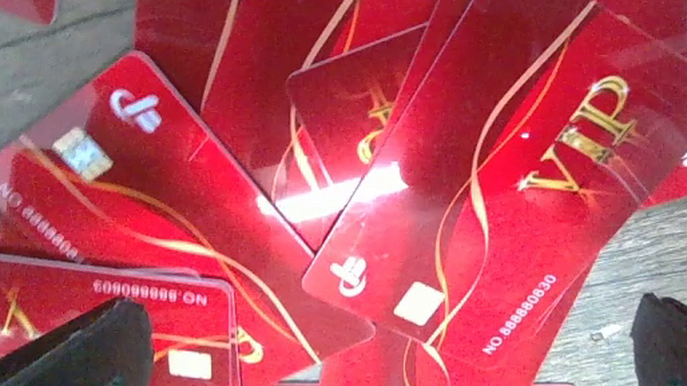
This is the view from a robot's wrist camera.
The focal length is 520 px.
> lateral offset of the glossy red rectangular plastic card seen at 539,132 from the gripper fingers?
Close to 1 in right.
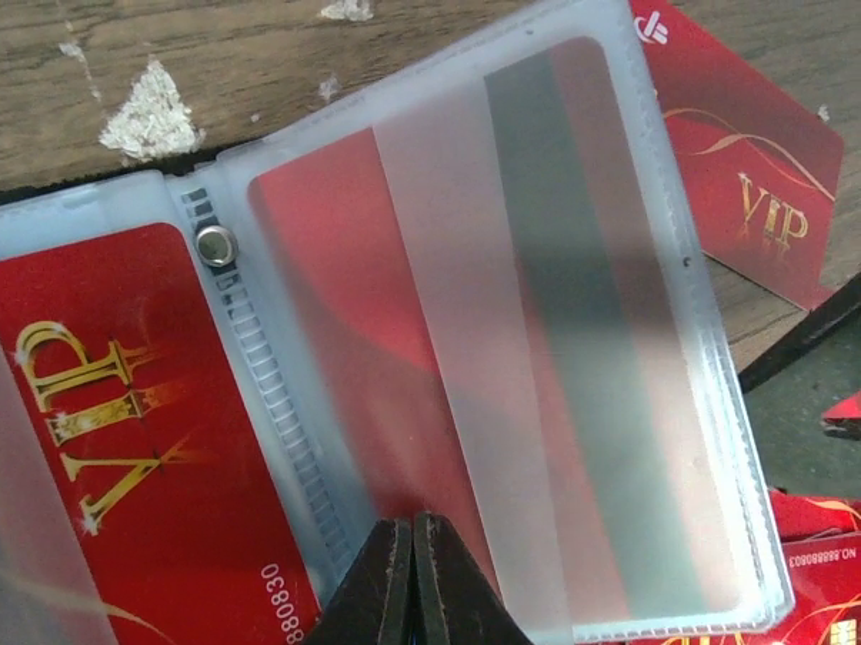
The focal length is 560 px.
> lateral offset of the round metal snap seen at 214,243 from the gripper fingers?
Close to 1 in left.
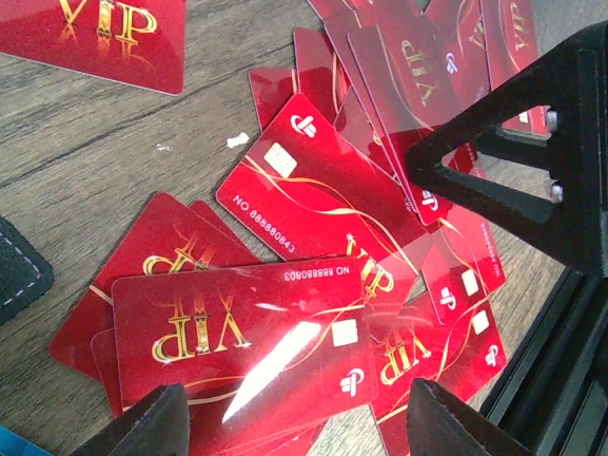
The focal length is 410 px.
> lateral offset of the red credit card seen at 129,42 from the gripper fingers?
Close to 2 in left.
